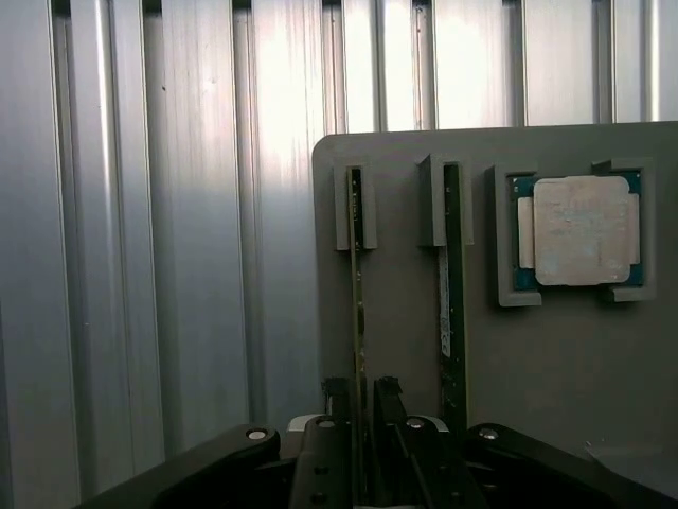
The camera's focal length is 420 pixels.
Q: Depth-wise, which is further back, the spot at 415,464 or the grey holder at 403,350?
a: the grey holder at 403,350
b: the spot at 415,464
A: a
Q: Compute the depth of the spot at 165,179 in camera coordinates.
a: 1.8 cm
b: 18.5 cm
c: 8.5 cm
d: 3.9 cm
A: b
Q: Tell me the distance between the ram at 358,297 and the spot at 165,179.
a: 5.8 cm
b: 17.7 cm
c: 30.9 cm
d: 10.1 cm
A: d
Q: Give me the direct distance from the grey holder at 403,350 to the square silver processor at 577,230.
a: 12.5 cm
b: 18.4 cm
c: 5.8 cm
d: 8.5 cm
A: d
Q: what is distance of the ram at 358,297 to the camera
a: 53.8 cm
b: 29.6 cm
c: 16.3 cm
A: c
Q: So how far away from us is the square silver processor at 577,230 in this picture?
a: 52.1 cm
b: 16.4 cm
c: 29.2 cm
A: b
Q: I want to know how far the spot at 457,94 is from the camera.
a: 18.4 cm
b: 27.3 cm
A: a
